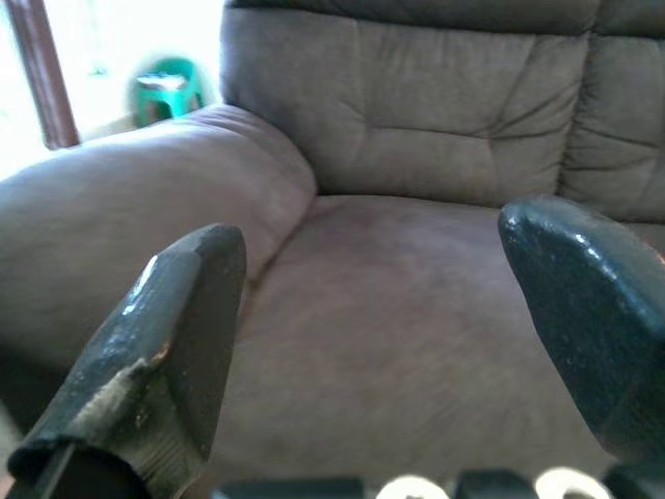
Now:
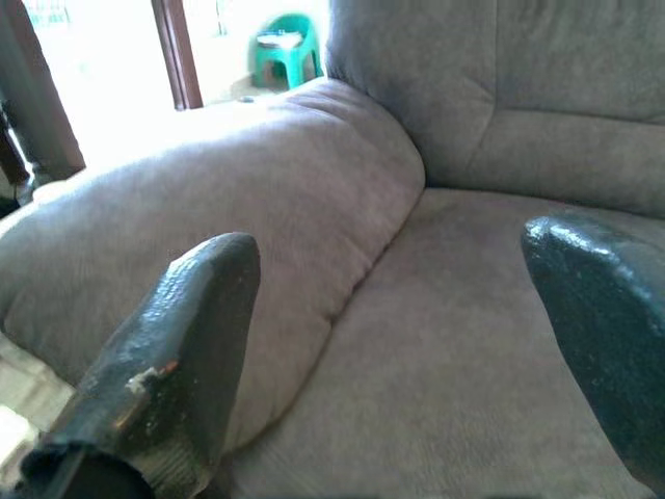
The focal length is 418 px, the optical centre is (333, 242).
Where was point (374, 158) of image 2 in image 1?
[272, 166]
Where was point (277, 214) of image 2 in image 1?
[198, 200]
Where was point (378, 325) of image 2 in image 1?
[290, 290]
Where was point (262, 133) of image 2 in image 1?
[174, 141]
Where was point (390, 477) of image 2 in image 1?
[312, 393]
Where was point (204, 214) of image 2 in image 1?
[135, 197]
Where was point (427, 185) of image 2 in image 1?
[319, 192]
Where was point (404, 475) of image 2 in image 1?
[323, 389]
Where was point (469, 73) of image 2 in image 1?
[343, 99]
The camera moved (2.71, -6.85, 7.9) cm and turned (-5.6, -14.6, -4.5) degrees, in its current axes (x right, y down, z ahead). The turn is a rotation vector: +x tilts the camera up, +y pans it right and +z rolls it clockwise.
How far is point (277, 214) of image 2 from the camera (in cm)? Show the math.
Match in image 1: (198, 200)
Lens distortion: small
With the camera's turn undone = (198, 200) rotated by (5.6, 14.6, 4.5) degrees = (313, 155)
Disparity in y = 155 − 214 = -59 px
Pixels from centre = 155 − 242 = -87 px
Depth = (focal length × move down − pixels from centre × move ahead) ÷ disparity = (418 × (-6.85) − (-87) × 7.9) ÷ (-59) = (-2863.3 − (-687.3)) ÷ (-59) = -2176 ÷ (-59) = 36.9 cm
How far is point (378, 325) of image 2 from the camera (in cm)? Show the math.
Match in image 1: (290, 290)
Lens distortion: small
With the camera's turn undone = (290, 290) rotated by (5.6, 14.6, 4.5) degrees = (395, 250)
Disparity in y = 250 − 325 = -75 px
Pixels from centre = 250 − 242 = 8 px
Depth = (focal length × move down − pixels from centre × move ahead) ÷ disparity = (418 × (-6.85) − 8 × 7.9) ÷ (-75) = (-2863.3 − 63.2) ÷ (-75) = -2926.5 ÷ (-75) = 39.0 cm
